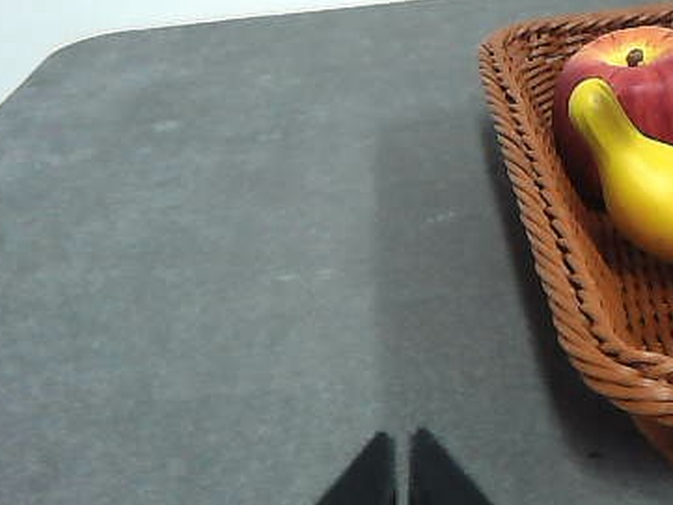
the red apple near (x=642, y=94) depth: 0.327 m.
the spot at pixel (x=396, y=183) camera range: 0.436 m.
distance the red apple near (x=642, y=94) to the spot at pixel (x=396, y=183): 0.144 m.
nearest pick (the spot at pixel (x=396, y=302), the spot at pixel (x=260, y=6)): The spot at pixel (x=396, y=302).
